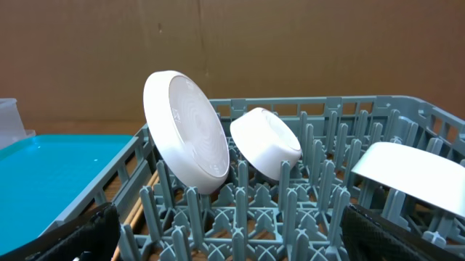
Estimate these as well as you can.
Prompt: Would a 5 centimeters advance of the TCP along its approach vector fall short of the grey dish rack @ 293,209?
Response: yes

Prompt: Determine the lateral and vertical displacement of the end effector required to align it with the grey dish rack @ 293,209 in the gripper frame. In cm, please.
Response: 6.5 centimeters to the right; 10.7 centimeters down

